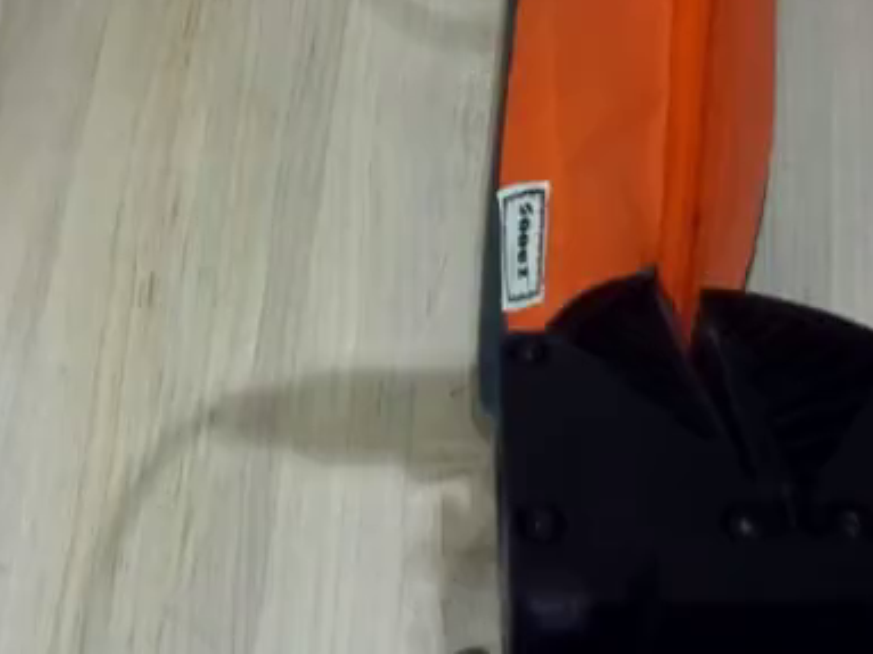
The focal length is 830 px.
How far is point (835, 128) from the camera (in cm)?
30.6
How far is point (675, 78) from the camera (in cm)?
20.5
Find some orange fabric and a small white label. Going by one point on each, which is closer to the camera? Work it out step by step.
Orange fabric: pixel (639, 99), depth ≈ 21.0 cm
Small white label: pixel (523, 197), depth ≈ 23.2 cm
Comparison: 21.0 < 23.2
Closer to the camera: orange fabric
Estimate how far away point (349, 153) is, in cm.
30.7
